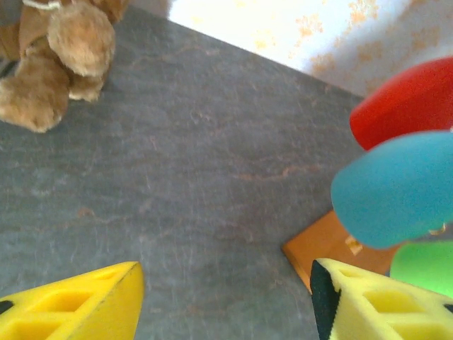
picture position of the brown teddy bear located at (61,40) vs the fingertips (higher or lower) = higher
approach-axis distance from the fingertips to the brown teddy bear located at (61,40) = 23.1 centimetres
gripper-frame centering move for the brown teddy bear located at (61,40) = 16.5 centimetres to the left; 6.9 centimetres up
